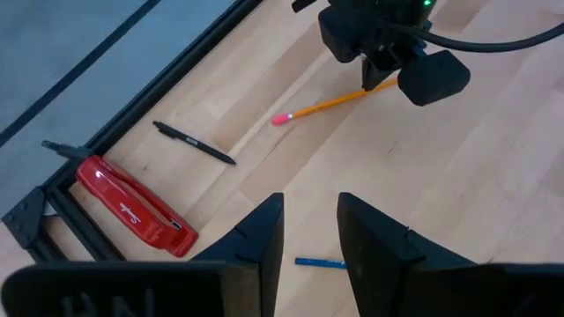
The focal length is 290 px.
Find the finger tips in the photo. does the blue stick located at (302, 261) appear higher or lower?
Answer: lower
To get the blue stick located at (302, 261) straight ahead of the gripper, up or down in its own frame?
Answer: down
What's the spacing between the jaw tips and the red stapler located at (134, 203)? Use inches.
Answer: 11.6 inches
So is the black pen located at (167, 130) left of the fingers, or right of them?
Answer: left
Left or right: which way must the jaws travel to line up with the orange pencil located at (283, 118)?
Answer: left
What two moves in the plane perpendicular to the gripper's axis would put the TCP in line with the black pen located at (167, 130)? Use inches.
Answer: 7.2 inches to the left, 1.8 inches down
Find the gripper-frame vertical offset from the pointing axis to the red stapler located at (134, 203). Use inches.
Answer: 4.2 inches down
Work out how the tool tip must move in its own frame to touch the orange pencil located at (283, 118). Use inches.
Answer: 0.5 inches to the left, 1.1 inches down, 12.2 inches forward
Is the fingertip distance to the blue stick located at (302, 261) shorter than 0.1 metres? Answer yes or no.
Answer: no
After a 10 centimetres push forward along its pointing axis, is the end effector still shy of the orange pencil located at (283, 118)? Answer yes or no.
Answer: yes
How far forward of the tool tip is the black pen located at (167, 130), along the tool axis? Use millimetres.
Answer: 312 millimetres
